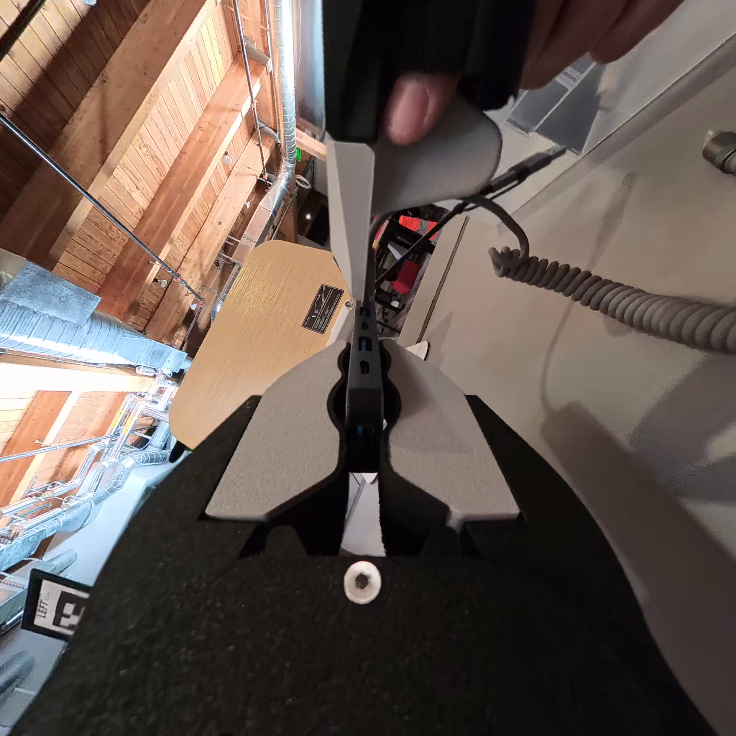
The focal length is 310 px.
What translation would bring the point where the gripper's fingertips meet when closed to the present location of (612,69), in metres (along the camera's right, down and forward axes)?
(0.165, -0.190, 0.063)

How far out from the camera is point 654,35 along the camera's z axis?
186mm

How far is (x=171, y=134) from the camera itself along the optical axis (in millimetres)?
3632

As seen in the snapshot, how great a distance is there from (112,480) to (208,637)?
18.853 ft

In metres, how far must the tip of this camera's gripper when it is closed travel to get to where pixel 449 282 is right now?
0.395

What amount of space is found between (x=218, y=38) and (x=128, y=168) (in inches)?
79.06

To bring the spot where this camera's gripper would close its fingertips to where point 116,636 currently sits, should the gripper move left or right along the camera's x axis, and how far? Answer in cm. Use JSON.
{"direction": "left", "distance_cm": 3.6}

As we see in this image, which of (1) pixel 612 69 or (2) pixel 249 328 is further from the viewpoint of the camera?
(2) pixel 249 328

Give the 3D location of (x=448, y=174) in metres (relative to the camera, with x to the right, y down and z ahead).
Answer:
(0.028, -0.067, 0.107)

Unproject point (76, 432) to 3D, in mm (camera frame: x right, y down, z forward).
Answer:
(-3926, 871, 4164)

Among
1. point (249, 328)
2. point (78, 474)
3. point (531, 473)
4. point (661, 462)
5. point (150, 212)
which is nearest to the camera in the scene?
point (531, 473)

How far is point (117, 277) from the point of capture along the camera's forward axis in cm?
362.5

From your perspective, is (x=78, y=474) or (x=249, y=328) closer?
(x=249, y=328)

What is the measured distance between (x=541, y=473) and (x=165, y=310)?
19.123ft

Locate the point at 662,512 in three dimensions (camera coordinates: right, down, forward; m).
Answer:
(0.108, 0.053, 0.113)

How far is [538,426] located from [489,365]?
9.2cm

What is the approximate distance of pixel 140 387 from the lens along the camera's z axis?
4185 millimetres

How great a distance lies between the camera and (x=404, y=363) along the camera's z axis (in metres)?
0.109

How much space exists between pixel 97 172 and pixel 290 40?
2847 millimetres

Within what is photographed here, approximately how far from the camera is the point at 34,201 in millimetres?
2434

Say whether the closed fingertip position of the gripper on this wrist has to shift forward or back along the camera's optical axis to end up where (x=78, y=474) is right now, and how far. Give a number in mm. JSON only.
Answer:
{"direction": "forward", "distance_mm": 3918}

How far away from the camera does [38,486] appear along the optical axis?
3.929m

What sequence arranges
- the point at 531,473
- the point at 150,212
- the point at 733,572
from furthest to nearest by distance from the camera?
the point at 150,212 → the point at 733,572 → the point at 531,473

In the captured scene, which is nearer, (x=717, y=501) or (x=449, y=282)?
(x=717, y=501)

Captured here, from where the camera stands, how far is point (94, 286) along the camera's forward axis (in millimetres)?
3484

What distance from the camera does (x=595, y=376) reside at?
16.4 cm

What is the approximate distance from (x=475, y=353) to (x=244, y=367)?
1.052 feet
